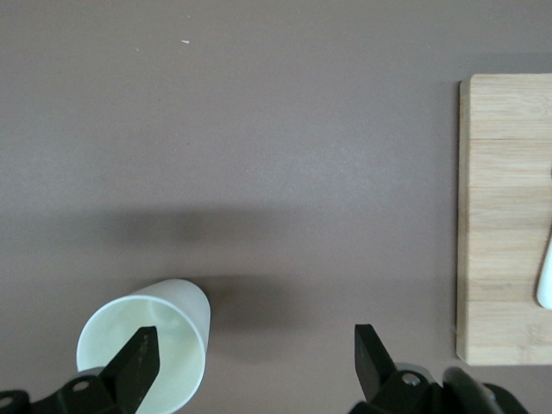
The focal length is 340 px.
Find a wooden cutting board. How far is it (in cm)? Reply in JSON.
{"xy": [504, 180], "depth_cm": 26.8}
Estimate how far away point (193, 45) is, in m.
0.270
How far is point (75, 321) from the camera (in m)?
0.275
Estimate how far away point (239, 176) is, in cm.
27.5
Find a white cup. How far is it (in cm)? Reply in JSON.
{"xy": [173, 305], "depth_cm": 19.7}
